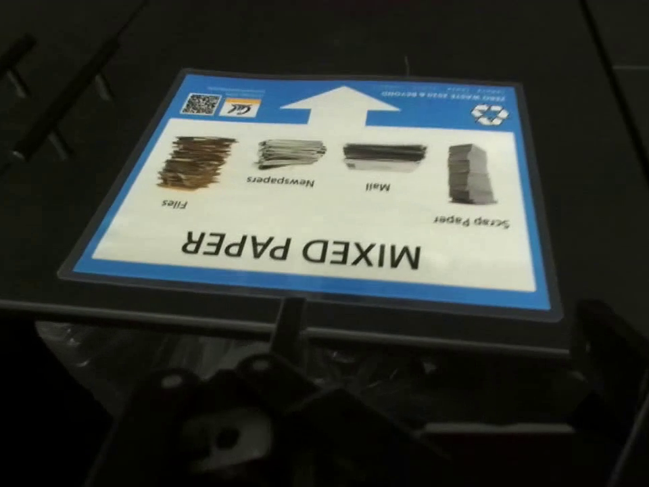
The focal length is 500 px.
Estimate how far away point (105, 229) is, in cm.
32.8
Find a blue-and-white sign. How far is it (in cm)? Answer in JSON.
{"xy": [328, 187], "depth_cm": 34.9}
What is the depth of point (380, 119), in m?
0.398
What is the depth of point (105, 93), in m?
0.428
